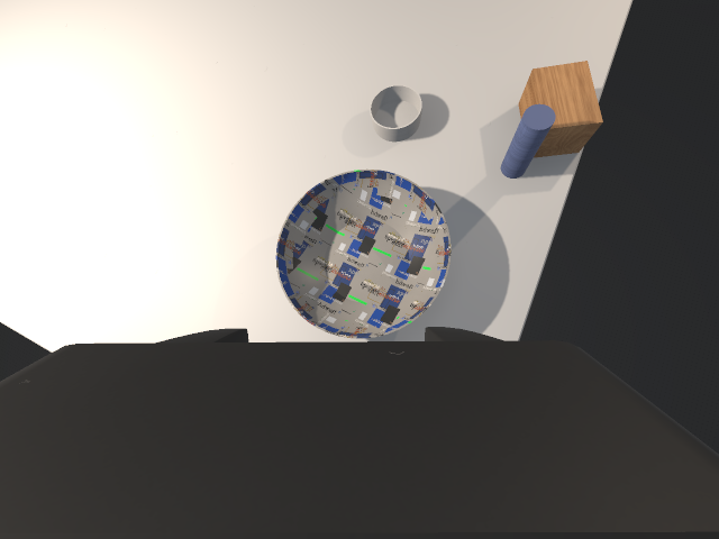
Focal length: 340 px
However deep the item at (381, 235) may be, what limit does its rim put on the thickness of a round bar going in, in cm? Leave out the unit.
18.2
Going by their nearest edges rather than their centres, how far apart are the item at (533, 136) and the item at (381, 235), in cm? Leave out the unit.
9.9
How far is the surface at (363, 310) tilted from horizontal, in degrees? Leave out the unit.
37
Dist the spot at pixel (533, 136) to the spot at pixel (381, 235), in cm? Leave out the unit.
18.3
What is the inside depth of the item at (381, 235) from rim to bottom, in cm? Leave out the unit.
4.4
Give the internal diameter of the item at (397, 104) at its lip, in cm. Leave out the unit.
6.1
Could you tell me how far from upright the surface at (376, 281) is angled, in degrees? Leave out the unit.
90
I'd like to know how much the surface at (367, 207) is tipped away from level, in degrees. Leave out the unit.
38
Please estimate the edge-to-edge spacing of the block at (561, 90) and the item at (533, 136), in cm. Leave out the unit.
0.7
